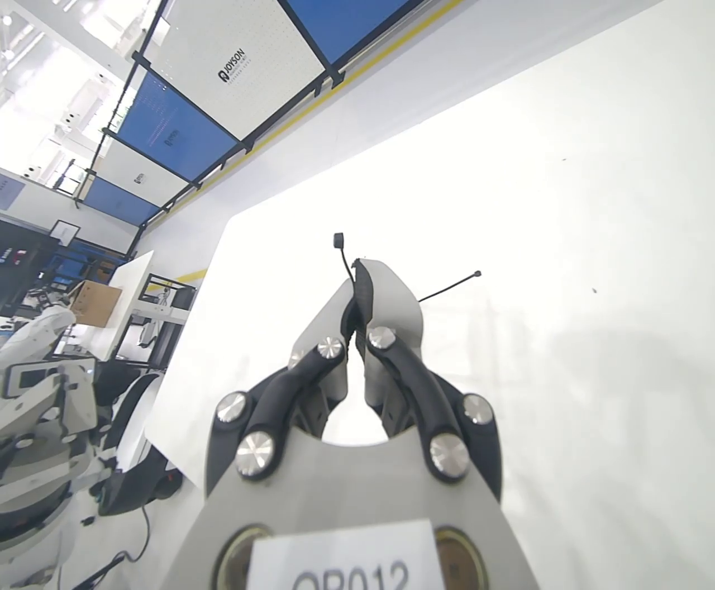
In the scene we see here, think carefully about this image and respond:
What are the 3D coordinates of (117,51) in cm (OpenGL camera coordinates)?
(-312.7, 294.0, -313.9)

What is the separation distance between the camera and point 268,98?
215.0 centimetres

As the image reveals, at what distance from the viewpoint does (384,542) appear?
0.045m

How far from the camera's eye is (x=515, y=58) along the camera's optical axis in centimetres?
112.3

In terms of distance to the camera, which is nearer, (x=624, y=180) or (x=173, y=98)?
(x=624, y=180)

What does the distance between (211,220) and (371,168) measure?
2.599 m

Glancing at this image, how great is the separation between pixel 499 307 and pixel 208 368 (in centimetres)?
53.0

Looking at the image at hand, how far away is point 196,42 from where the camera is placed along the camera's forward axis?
1853mm

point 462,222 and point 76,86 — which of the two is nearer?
point 462,222

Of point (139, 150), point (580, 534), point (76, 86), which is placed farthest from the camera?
point (76, 86)

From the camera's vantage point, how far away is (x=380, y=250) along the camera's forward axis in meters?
0.346

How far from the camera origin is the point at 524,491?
0.592ft

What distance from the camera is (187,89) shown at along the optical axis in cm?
215.5

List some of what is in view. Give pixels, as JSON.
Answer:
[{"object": "black zip tie", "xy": [340, 246]}, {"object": "thin black strand", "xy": [449, 288]}]

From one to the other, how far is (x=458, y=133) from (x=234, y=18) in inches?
92.37

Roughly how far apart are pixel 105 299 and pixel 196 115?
2005 millimetres

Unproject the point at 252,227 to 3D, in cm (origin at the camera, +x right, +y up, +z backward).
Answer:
(-26.3, 13.3, -61.1)

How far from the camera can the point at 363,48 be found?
1794 mm
